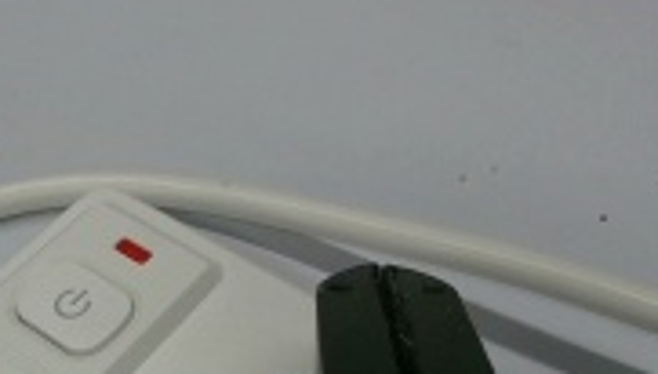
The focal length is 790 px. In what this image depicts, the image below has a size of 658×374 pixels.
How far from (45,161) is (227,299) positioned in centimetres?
8.0

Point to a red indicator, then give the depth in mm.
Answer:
[132,248], 131 mm

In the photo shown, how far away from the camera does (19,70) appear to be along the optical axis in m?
0.206

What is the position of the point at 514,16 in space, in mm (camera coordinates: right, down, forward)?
(51, -46, 224)

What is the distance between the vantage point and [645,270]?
0.162 m

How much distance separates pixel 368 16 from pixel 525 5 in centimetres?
4.4

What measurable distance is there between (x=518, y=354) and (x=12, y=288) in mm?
91

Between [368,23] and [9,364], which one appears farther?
[368,23]

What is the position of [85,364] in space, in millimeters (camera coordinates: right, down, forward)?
(-36, 27, 115)

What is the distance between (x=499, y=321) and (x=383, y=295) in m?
0.060

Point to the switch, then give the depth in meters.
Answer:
[74, 303], 0.122 meters

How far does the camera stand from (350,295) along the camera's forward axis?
97 millimetres

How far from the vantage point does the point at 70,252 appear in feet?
0.427

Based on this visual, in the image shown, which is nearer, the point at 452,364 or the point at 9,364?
the point at 452,364

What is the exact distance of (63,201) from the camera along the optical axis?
16.9cm

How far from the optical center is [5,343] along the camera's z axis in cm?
11.8

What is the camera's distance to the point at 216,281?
0.128 metres

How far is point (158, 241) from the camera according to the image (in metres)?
0.132

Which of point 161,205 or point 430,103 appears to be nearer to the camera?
point 161,205
